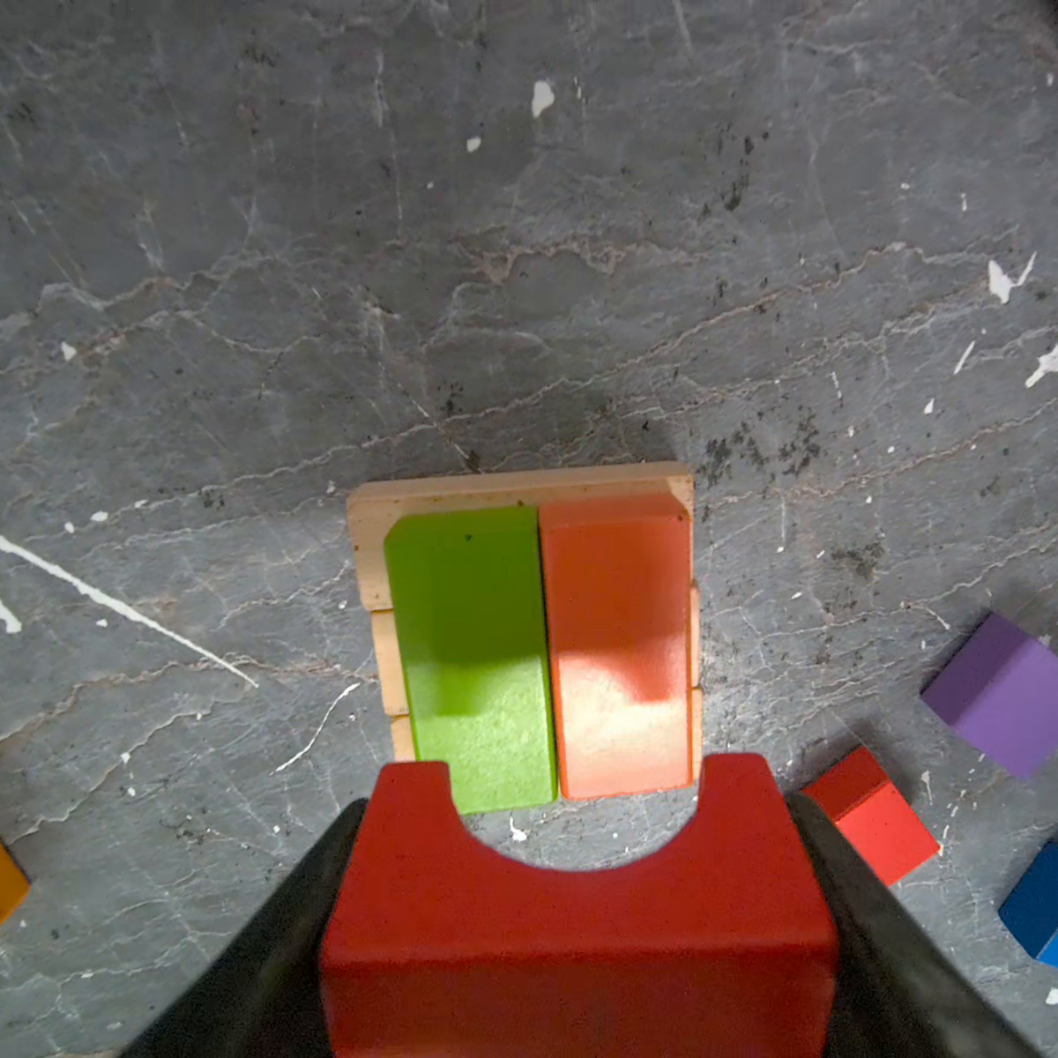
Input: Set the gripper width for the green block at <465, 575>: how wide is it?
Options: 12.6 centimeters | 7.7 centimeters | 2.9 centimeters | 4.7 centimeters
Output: 2.9 centimeters
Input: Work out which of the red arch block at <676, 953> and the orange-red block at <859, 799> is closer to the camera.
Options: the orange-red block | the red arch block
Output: the red arch block
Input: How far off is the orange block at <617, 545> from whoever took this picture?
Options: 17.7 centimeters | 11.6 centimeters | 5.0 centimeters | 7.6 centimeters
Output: 11.6 centimeters
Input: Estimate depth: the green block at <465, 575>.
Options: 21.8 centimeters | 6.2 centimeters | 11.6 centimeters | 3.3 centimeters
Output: 11.6 centimeters
